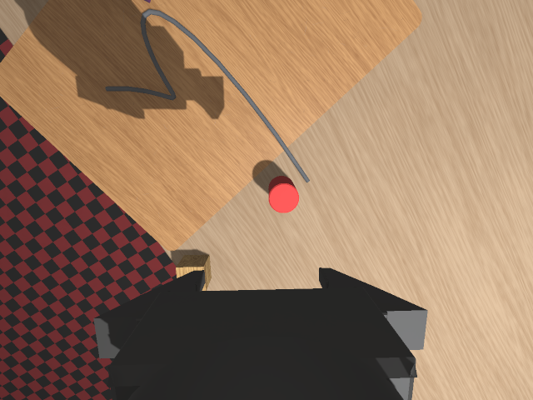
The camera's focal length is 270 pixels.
Pointing the fingers straight at the spot at (156, 152) calls for a shift of 13.8 centimetres left and 6.3 centimetres up.
Pointing the fingers straight at the cylinder calls for a shift of 2.5 centimetres right and 1.6 centimetres up.
The separation between the fingertips and the block @ (195, 264) measures 23.8 centimetres.
The forward offset of the cylinder from the gripper's fingertips along the gripper's pointing direction is 16.7 centimetres.
Right now, the spot at (236, 267) is 25.9 centimetres from the gripper tips.
Right now, the spot at (273, 261) is 25.1 centimetres from the gripper tips.
